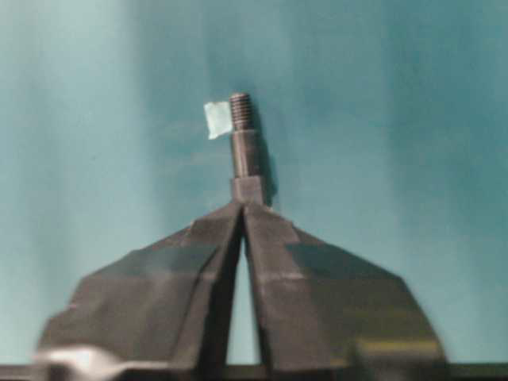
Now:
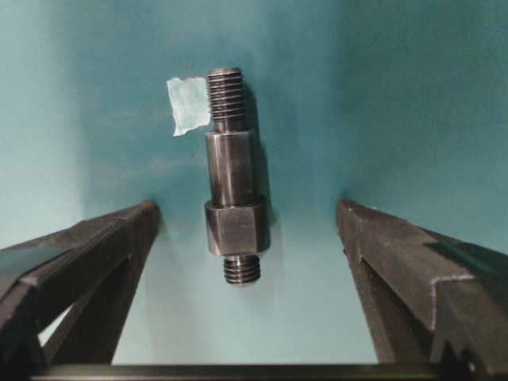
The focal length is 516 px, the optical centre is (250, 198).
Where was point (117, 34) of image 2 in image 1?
[174, 78]
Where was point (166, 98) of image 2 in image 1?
[203, 116]
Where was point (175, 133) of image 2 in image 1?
[209, 137]
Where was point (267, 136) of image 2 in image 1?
[267, 136]
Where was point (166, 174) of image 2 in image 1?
[204, 163]
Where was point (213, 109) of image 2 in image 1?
[233, 117]
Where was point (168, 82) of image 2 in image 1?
[205, 105]
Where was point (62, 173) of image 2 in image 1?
[139, 166]
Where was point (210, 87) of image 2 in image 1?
[231, 105]
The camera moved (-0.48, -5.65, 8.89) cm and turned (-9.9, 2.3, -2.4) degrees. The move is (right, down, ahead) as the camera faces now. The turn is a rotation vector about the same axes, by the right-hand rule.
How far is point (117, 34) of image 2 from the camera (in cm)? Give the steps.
Same point in image 1: (174, 78)
Lens distortion: small
With the camera's turn undone = (174, 78) rotated by (9.9, -2.3, 2.4) degrees = (155, -26)
Shift in y = -26 - 34 = -60 px
Pixels from centre = -26 - 198 = -224 px
Depth = (focal length * move down - pixels from centre * move ahead) / shift = (516 * (-5.65) - (-224) * 8.89) / (-60) = (-2915.4 - (-1991.36)) / (-60) = -924.04 / (-60) = 15.4 cm
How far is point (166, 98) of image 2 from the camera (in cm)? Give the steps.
Same point in image 1: (203, 116)
Lens distortion: small
With the camera's turn undone = (203, 116) rotated by (9.9, -2.3, 2.4) degrees = (185, 18)
Shift in y = 18 - 98 = -80 px
Pixels from centre = 18 - 198 = -180 px
Depth = (focal length * move down - pixels from centre * move ahead) / shift = (516 * (-5.65) - (-180) * 8.89) / (-80) = (-2915.4 - (-1600.2)) / (-80) = -1315.2 / (-80) = 16.4 cm
